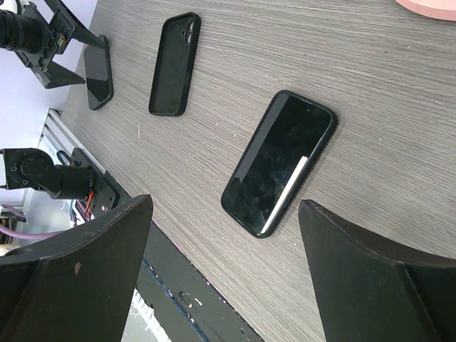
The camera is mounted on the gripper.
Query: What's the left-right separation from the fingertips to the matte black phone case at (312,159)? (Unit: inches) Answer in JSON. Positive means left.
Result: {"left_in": -3.2}
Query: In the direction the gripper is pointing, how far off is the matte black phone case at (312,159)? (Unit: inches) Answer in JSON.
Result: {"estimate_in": 3.9}
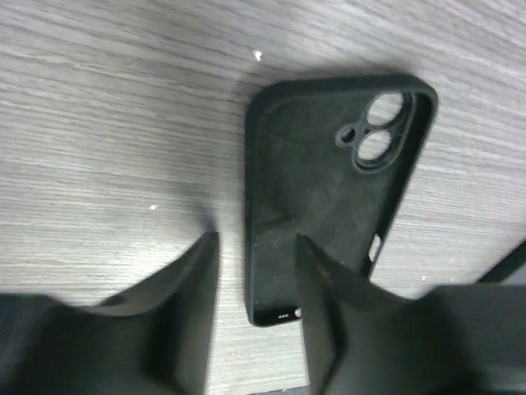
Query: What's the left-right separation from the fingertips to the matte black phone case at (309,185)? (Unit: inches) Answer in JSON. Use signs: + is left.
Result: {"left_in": -0.9}
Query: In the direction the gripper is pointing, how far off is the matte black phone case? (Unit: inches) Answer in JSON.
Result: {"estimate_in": 0.6}
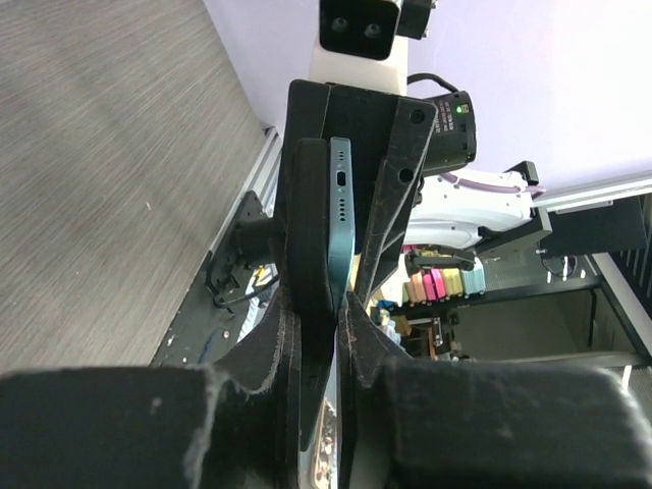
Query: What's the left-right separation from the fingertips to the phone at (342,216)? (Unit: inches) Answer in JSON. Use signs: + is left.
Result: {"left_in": -0.3}
